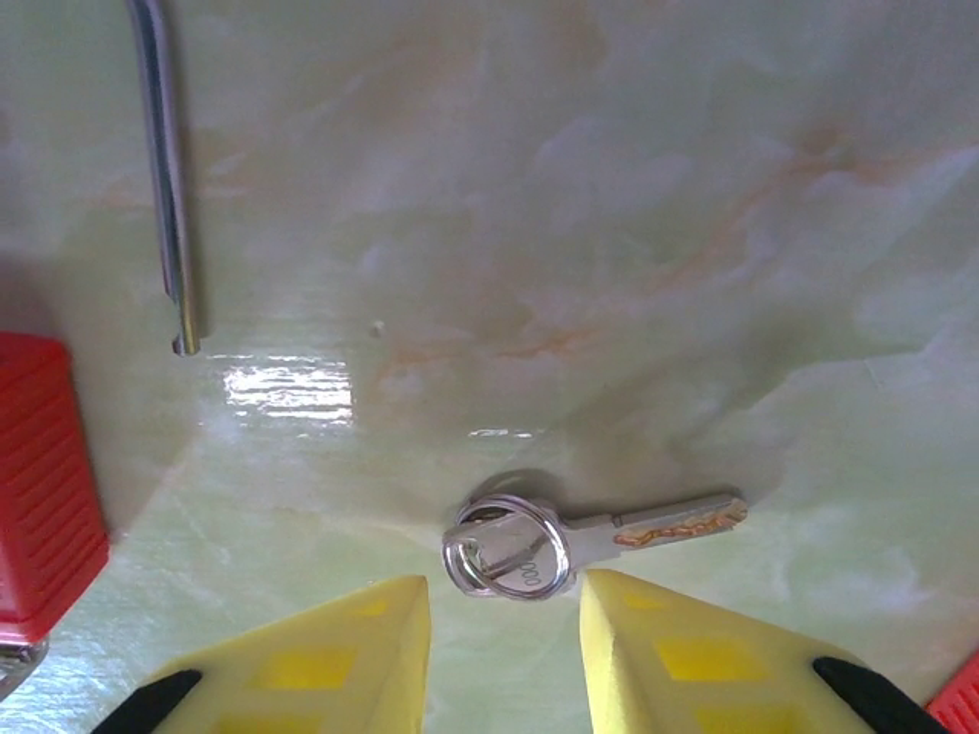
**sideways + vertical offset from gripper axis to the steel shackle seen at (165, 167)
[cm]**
left: 4.5 and up: 6.3

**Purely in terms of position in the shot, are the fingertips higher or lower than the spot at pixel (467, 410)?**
lower

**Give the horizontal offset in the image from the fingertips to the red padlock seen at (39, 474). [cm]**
left: 7.0

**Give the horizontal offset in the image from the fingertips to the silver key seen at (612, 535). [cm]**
right: 1.9

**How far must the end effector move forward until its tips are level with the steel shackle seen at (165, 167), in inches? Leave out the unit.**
0.5

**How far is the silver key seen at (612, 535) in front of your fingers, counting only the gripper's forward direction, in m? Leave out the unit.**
0.014

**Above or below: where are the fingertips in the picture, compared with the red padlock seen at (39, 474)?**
below

